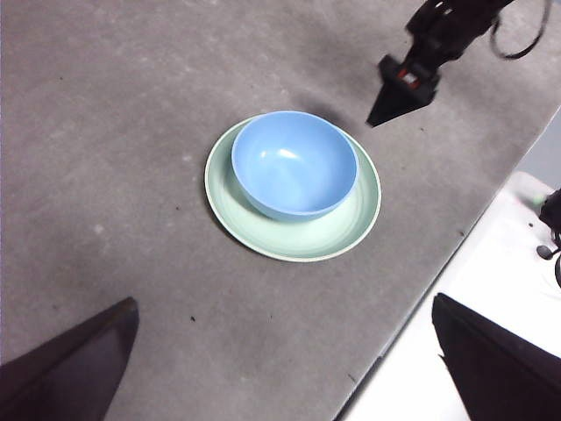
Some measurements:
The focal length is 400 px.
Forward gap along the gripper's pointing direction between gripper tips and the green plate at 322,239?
About 29.0 cm.
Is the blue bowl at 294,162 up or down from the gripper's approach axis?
Down.
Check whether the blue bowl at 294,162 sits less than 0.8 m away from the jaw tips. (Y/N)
Y.
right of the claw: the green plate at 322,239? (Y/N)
Y.
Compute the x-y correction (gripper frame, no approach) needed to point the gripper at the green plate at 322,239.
3.7 cm right, then 10.9 cm down.
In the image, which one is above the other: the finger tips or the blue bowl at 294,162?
The blue bowl at 294,162.
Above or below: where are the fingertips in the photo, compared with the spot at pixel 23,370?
Above.
